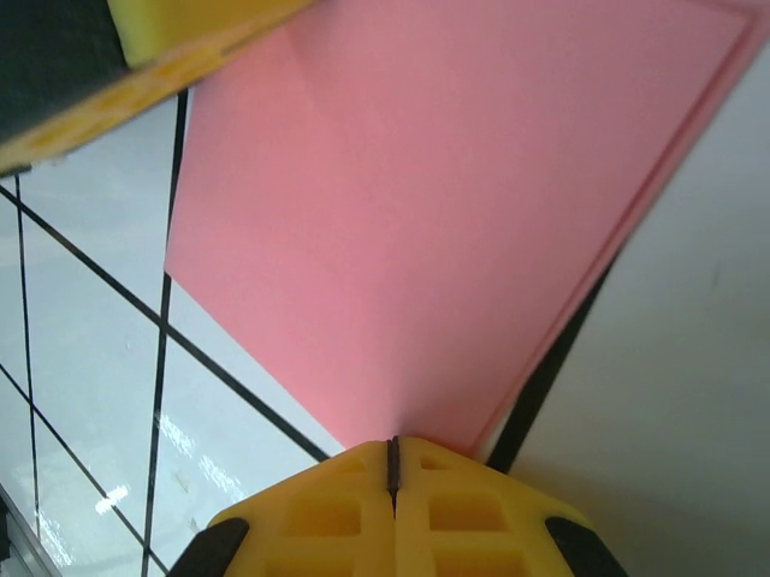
[INFO] jaw tip to the pink paper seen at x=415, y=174 distance: 2.2 inches.
